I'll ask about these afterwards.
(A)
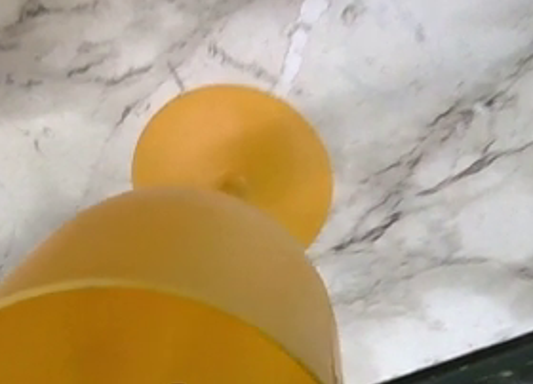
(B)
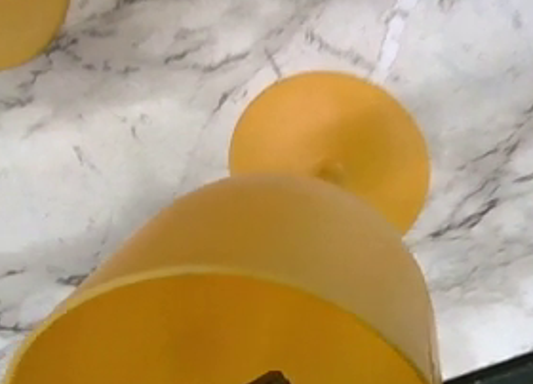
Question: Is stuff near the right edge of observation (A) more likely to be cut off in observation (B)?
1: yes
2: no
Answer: 1

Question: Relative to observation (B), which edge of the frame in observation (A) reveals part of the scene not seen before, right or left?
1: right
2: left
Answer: 1

